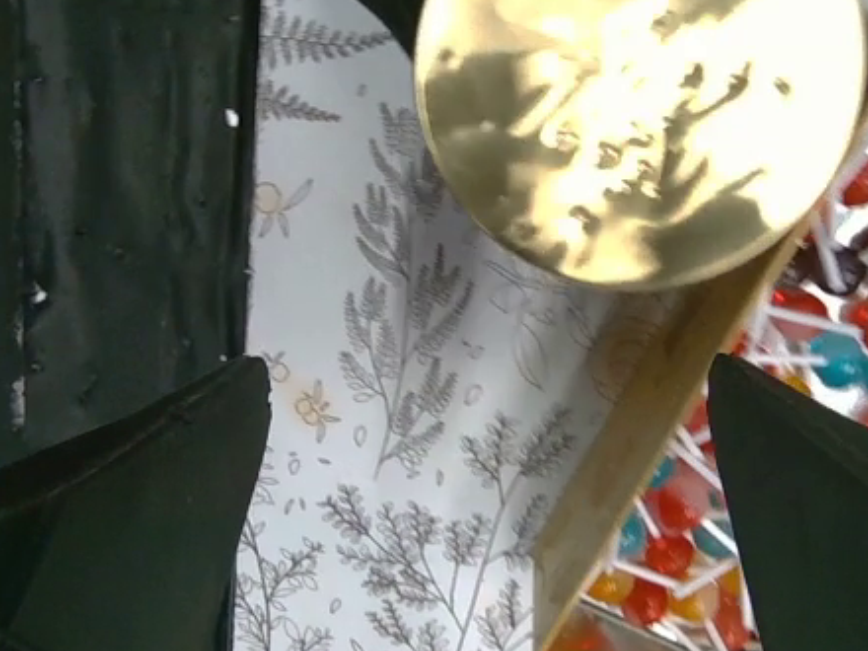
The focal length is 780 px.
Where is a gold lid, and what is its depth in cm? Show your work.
Pixel: (642, 34)
Edges: (417, 61), (863, 61)
Apparent size = 863 − 417 = 446 px
True size ≈ 8.1 cm
Distance from the camera = focal length × true size ÷ apparent size = 780 × 8.1 ÷ 446 = 14.2 cm
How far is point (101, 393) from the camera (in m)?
0.237
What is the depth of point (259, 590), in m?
0.249
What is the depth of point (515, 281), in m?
0.220
